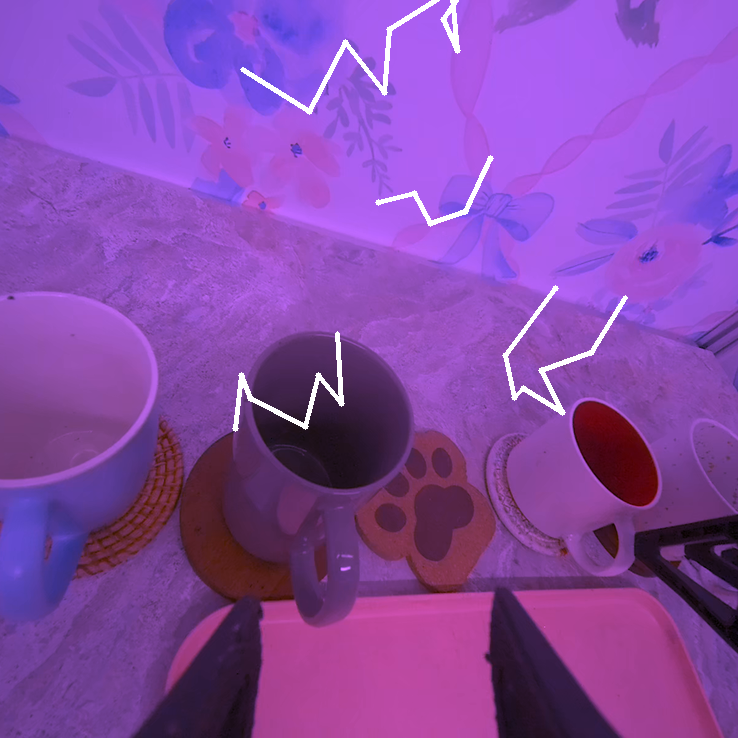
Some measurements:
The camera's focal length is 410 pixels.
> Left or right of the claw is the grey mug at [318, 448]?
For alignment with the grey mug at [318, 448], the direction of travel is left.
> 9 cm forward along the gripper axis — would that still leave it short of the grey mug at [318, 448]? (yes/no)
yes
